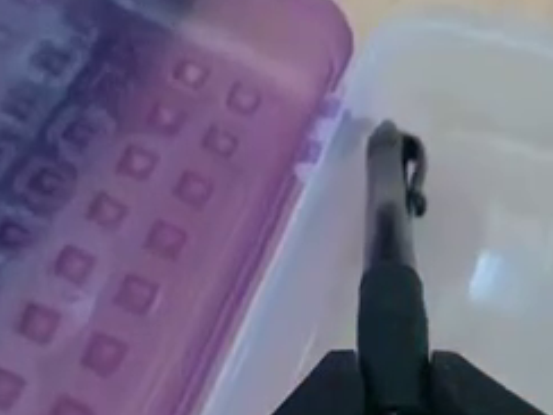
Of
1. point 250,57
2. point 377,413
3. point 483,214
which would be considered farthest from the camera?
point 250,57

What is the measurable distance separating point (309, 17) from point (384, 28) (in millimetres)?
25

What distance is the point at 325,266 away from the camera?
0.546 feet

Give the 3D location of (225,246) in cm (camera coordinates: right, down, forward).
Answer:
(-1.3, 1.0, 18.8)

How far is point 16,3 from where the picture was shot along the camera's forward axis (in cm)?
21.2

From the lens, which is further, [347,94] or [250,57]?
[250,57]

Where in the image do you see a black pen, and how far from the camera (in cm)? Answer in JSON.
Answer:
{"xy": [388, 336], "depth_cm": 10.5}

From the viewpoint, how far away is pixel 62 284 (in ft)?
0.58

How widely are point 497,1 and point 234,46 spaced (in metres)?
0.09

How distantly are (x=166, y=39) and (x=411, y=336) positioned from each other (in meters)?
0.14

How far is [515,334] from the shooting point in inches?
6.78

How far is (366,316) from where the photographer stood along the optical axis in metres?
0.11

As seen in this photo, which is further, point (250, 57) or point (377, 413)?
point (250, 57)

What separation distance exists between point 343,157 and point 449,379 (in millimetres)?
86

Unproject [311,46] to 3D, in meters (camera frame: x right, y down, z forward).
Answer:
(0.010, -0.044, 0.205)

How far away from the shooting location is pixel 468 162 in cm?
20.0

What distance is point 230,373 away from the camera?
0.14 metres

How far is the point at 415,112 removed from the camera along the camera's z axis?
7.94 inches
